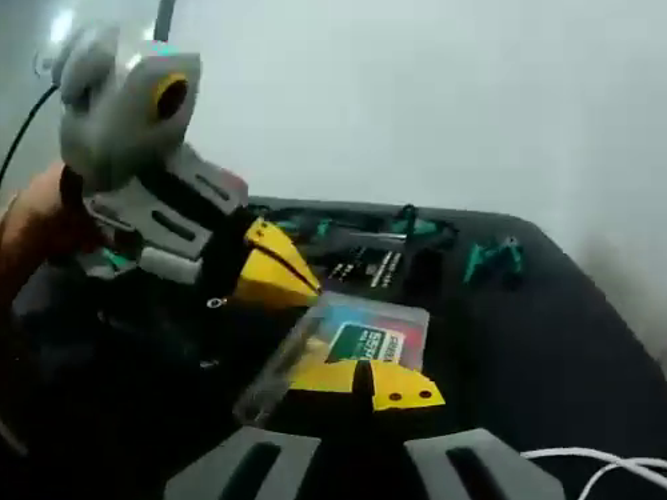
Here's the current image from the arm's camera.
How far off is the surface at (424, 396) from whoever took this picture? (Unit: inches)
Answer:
3.1
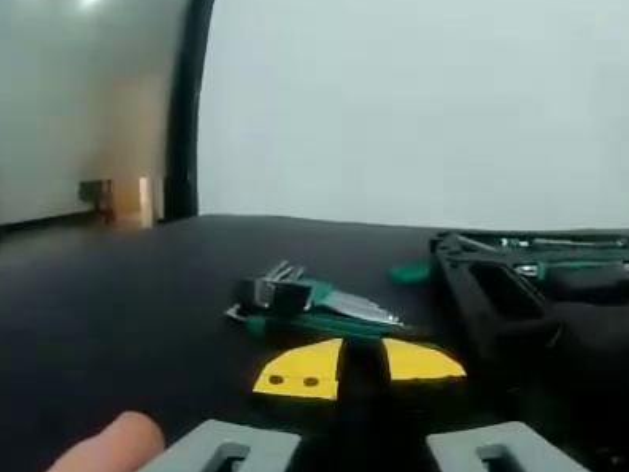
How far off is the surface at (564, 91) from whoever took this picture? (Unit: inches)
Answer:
18.8
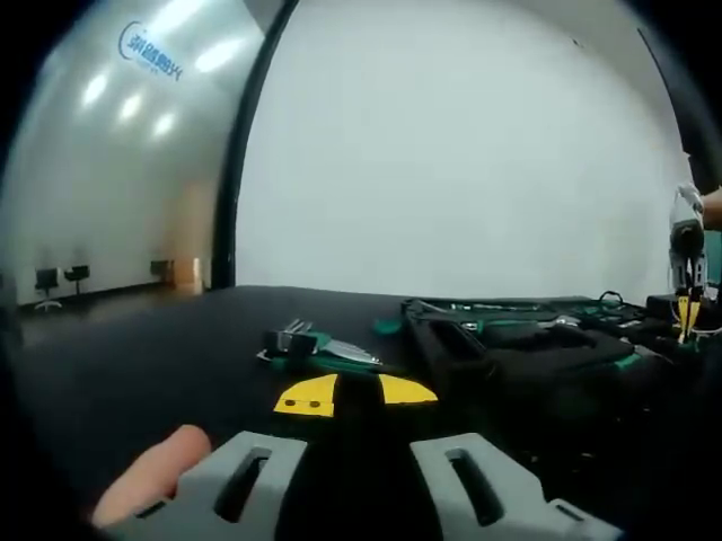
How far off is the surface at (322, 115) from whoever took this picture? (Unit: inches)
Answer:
23.9
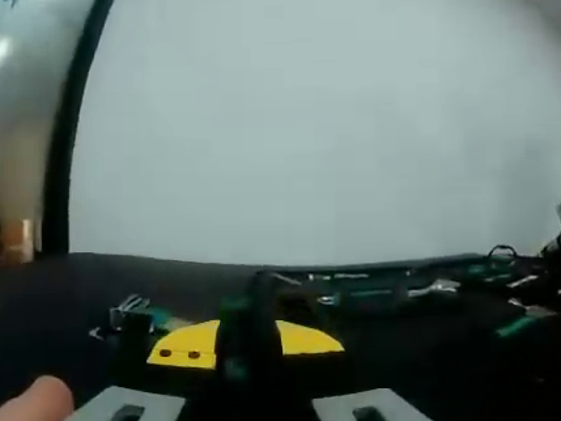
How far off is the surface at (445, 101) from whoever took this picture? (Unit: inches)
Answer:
29.0
